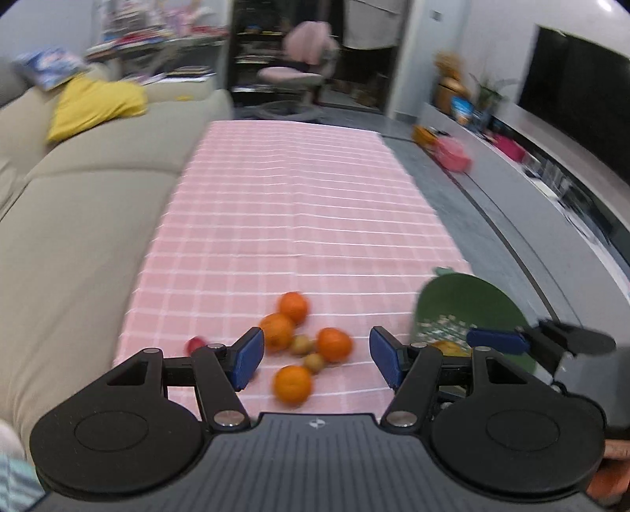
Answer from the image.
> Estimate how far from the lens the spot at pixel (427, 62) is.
Estimated at 90.0 inches.
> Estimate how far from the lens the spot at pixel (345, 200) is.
Estimated at 24.0 inches.
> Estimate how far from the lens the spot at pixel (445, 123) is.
Estimated at 84.6 inches.
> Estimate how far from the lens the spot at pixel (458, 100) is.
Estimated at 78.1 inches.
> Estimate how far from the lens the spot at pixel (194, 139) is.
Estimated at 31.5 inches.
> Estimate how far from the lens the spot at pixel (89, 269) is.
Estimated at 14.9 inches.
